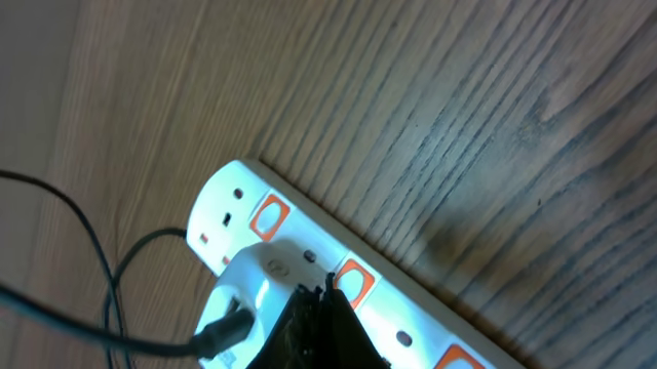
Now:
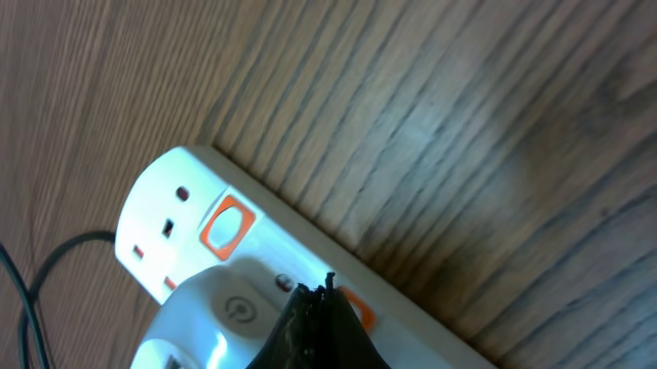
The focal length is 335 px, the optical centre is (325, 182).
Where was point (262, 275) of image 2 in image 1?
[294, 250]
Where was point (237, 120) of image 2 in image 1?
[278, 140]
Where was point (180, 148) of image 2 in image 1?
[235, 161]
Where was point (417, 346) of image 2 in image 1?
[404, 301]
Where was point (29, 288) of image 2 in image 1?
[113, 275]
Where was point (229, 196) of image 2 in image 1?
[271, 195]
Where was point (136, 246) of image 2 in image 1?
[202, 234]
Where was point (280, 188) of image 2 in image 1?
[309, 190]
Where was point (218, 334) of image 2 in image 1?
[264, 280]
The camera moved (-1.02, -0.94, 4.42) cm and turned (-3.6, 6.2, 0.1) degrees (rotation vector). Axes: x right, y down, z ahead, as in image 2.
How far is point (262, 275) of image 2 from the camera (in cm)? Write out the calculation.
Same point in image 1: (294, 250)
Lens distortion: small
Without the rotation = (294, 250) rotated by (3.6, -6.2, -0.1) degrees = (258, 229)
Parallax in y = 229 - 275 = -46 px
Pixels from centre = 229 - 182 = 47 px
Depth = (focal length * move down - pixels from centre * move ahead) / parallax = (335 * (-0.94) - 47 * 4.42) / (-46) = (-314.9 - 207.74) / (-46) = -522.64 / (-46) = 11.4 cm
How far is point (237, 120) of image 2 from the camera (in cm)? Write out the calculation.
Same point in image 1: (278, 140)
Lens distortion: small
Without the rotation = (278, 140) rotated by (3.6, -6.2, -0.1) degrees = (240, 117)
Parallax in x = 240 - 237 = 3 px, too small to triangulate
Depth by eye ≈ 14.5 cm
